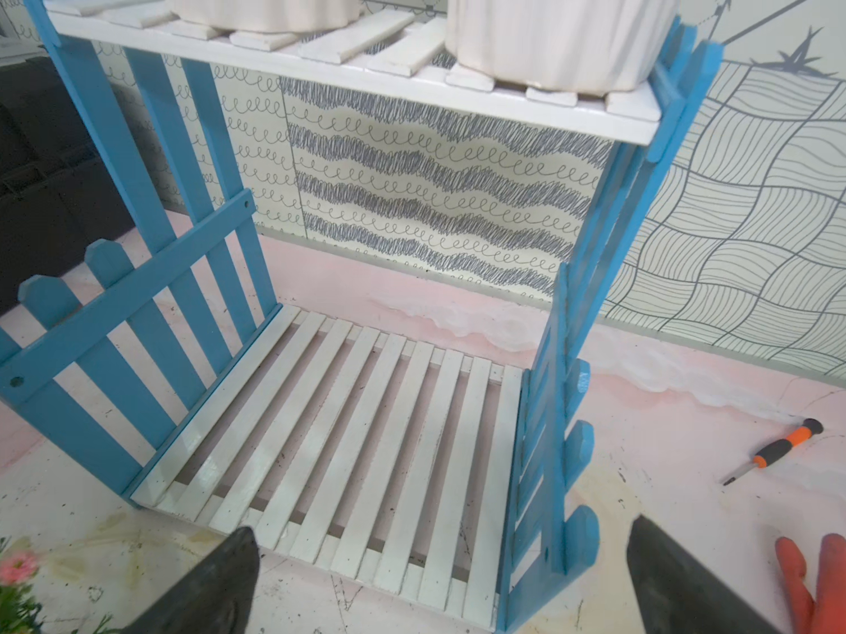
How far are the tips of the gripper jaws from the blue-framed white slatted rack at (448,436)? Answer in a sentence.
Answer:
The gap from the gripper tips to the blue-framed white slatted rack is around 0.246 m.
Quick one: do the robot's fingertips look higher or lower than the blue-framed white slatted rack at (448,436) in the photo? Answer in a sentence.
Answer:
The robot's fingertips are lower in the photo.
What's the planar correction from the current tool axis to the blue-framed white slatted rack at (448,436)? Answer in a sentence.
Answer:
To line the gripper up with the blue-framed white slatted rack at (448,436) in its own frame, it should move 0.008 m to the right and 0.142 m down.
